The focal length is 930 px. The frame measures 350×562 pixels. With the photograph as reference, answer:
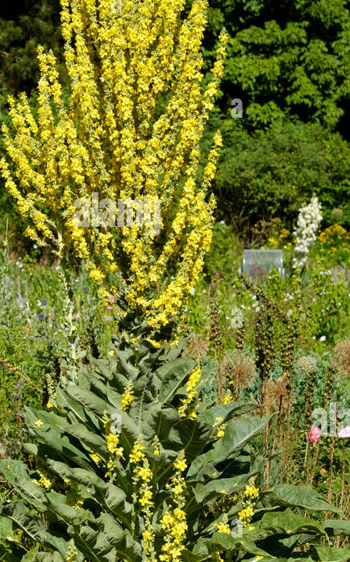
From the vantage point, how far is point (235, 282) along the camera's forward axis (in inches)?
312

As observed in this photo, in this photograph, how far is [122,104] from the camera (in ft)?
10.6

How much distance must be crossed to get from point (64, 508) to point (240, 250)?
24.3 feet

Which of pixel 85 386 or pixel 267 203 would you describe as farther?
pixel 267 203

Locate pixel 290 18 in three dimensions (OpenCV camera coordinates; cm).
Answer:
(174, -396, 1398)

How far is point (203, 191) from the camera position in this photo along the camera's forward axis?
10.9 feet

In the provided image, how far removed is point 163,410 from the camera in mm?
2833

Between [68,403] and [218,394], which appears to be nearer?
[68,403]

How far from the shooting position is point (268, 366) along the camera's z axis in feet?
13.1

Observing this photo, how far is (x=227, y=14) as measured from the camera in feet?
45.2

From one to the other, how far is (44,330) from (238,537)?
1899 mm

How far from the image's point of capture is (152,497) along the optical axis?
2.94 m

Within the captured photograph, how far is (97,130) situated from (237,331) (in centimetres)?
291

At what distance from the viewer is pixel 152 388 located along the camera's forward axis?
304 centimetres

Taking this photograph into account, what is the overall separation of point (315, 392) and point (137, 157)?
2.12 meters

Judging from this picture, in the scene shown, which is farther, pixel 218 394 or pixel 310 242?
pixel 310 242

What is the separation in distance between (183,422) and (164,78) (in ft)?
4.13

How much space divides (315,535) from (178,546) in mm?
564

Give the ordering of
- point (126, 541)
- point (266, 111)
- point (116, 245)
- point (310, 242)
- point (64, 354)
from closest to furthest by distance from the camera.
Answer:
1. point (126, 541)
2. point (116, 245)
3. point (64, 354)
4. point (310, 242)
5. point (266, 111)

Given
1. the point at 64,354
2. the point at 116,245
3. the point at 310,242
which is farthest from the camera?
the point at 310,242

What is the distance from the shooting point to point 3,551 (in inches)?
135

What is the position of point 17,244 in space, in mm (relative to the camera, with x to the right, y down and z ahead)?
(-1636, -381, 9526)

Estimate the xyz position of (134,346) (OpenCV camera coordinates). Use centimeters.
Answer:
(-14, 22, 313)
